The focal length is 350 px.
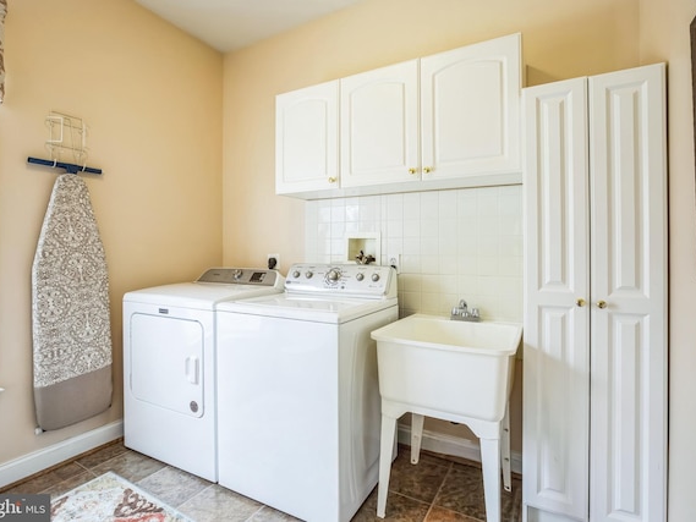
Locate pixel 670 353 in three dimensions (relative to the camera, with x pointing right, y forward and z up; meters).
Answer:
(1.14, 1.21, -0.33)

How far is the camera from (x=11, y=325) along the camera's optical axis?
1.78 m

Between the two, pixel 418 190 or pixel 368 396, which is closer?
pixel 368 396

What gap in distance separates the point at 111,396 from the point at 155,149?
160 centimetres

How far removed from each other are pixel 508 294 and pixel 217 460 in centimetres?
172

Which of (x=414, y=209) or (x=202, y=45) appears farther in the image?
(x=202, y=45)

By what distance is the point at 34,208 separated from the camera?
1.85m

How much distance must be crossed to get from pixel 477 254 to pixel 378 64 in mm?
1335

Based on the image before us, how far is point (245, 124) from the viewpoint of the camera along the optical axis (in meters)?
2.80

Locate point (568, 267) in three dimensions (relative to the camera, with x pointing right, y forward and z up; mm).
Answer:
(875, 1366, -24)

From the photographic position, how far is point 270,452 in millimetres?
1581

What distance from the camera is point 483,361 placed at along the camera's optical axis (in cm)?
129

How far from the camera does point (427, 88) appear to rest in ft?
5.60

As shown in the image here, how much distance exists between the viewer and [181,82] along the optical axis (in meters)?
2.59

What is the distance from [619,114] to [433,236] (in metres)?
1.00

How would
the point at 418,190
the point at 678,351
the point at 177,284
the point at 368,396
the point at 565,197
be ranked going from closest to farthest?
the point at 678,351, the point at 565,197, the point at 368,396, the point at 418,190, the point at 177,284

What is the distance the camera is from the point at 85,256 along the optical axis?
1975mm

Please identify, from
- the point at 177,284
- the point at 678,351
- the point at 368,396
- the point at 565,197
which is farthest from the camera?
the point at 177,284

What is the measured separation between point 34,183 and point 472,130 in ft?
7.27

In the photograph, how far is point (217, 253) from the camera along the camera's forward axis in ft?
9.49

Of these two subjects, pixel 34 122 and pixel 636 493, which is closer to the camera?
pixel 636 493

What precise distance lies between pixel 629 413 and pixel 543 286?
0.54 m

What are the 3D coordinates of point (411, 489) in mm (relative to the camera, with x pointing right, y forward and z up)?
(321, 1745, -1144)
